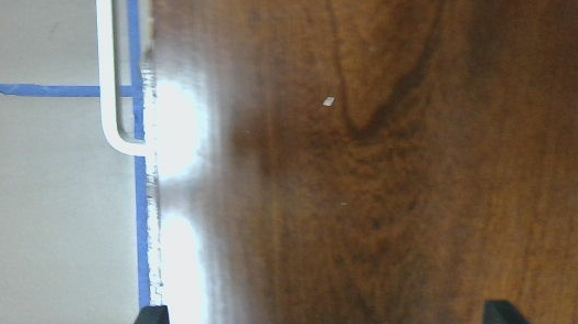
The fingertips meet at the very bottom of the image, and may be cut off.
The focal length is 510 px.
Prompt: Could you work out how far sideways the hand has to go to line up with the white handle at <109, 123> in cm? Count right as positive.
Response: -11.6

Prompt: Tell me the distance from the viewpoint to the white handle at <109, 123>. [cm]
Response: 30.3

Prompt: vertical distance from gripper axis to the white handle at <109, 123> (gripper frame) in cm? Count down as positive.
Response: -4.5

